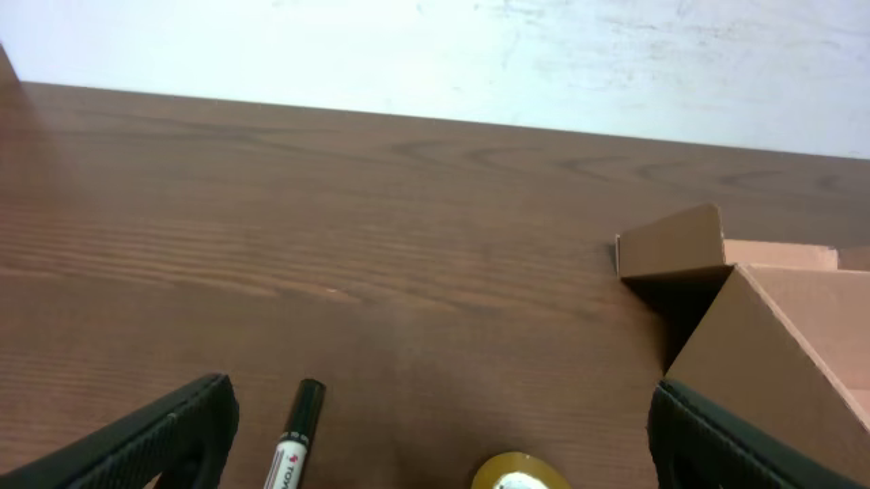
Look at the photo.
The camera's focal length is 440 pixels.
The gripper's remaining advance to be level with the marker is 8.8 cm.
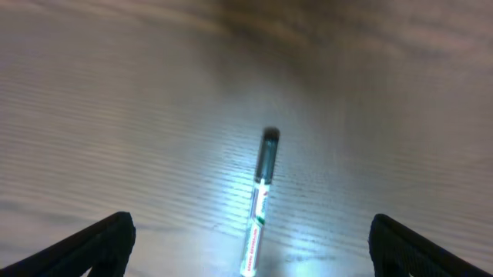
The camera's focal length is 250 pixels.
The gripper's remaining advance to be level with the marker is 9.6 cm.
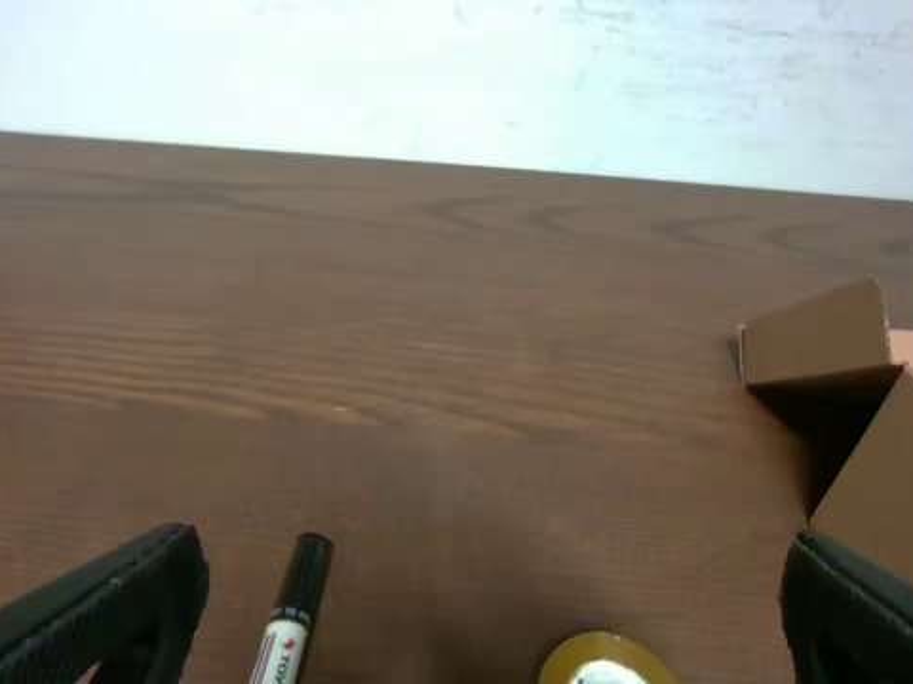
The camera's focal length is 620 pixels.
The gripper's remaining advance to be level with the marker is 9.1 cm.
